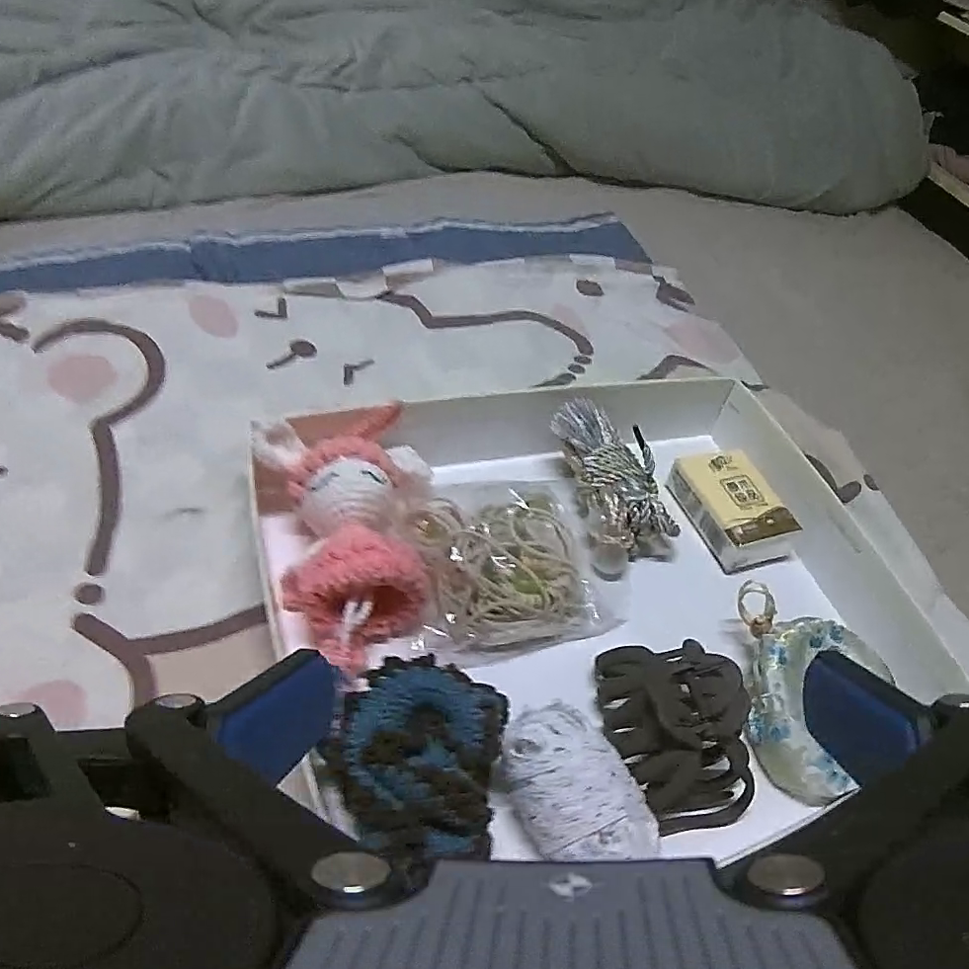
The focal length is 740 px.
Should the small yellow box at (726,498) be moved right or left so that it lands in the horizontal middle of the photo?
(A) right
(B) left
B
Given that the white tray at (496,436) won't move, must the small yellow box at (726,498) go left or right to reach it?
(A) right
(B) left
B
